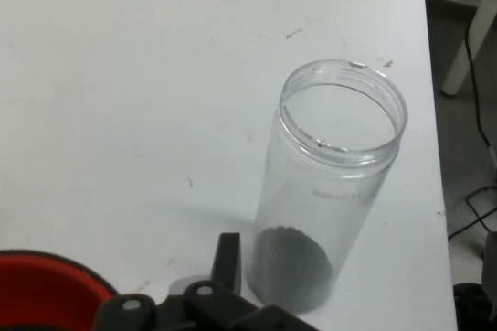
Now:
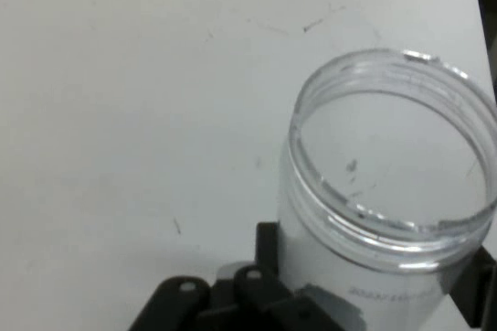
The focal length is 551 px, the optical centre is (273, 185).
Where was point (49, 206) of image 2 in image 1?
[95, 165]
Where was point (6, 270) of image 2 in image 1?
[67, 209]
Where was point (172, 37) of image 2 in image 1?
[183, 42]
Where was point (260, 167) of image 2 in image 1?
[252, 141]
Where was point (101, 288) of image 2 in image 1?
[136, 223]
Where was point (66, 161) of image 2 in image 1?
[105, 133]
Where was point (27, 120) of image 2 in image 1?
[74, 102]
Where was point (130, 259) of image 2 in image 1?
[156, 204]
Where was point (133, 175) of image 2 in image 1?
[156, 145]
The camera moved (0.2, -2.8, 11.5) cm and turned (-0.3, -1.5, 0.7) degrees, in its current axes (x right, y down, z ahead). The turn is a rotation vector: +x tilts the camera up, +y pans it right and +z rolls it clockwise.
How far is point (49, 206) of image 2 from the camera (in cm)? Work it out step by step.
In image 1: (95, 165)
Lens distortion: small
With the camera's turn undone = (95, 165) rotated by (0.3, 1.5, -0.7) degrees = (111, 164)
Disparity in x = 111 - 49 = 62 px
Pixels from centre = 111 - 273 = -162 px
Depth = (focal length · move right - pixels from centre · move ahead) / disparity = (551 · 0.2 - (-162) · 11.5) / 62 = (110.2 - (-1863)) / 62 = 1973.2 / 62 = 31.8 cm
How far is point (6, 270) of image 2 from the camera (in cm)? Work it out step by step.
In image 1: (67, 209)
Lens distortion: small
With the camera's turn undone = (67, 209) rotated by (0.3, 1.5, -0.7) degrees = (84, 208)
Disparity in x = 84 - 6 = 78 px
Pixels from centre = 84 - 273 = -189 px
Depth = (focal length · move right - pixels from centre · move ahead) / disparity = (551 · 0.2 - (-189) · 11.5) / 78 = (110.2 - (-2173.5)) / 78 = 2283.7 / 78 = 29.3 cm
